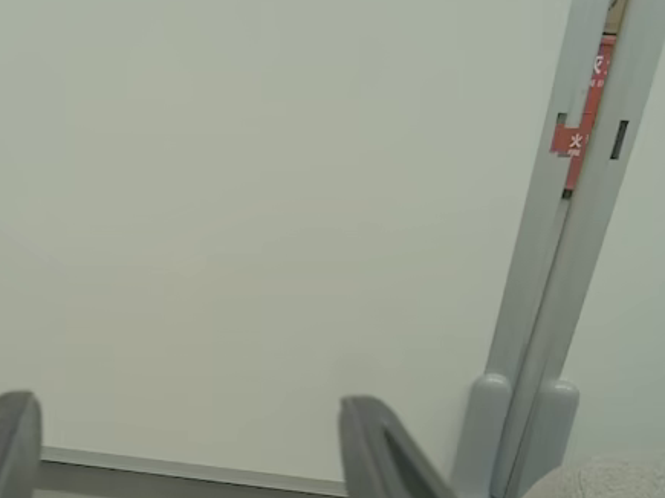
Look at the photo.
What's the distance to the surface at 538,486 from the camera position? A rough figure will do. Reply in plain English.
It's 52cm away.

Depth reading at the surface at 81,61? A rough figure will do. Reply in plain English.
Approximately 71cm.

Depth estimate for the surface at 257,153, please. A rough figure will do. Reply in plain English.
About 75cm.

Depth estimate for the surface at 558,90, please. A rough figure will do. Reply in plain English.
Roughly 75cm.

